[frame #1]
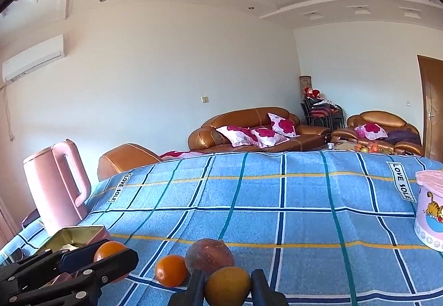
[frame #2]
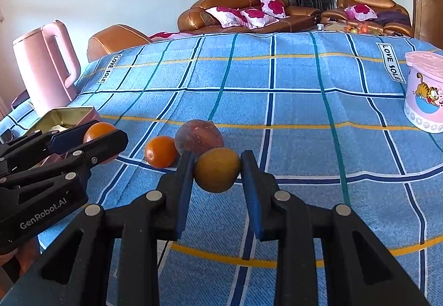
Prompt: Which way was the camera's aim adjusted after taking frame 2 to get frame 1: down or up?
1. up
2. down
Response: 1

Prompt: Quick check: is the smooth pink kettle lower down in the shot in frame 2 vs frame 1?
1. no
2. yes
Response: 1

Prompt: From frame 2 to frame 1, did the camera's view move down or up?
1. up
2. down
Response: 1

